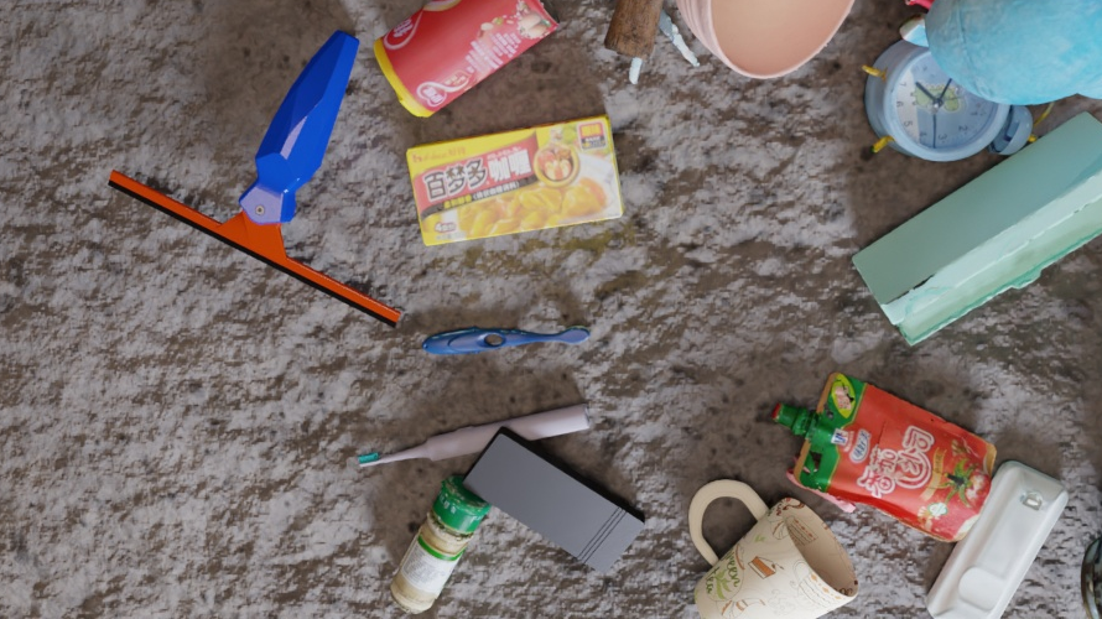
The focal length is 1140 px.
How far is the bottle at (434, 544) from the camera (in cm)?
88.7
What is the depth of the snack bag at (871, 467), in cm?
82.1
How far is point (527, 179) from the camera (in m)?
0.828
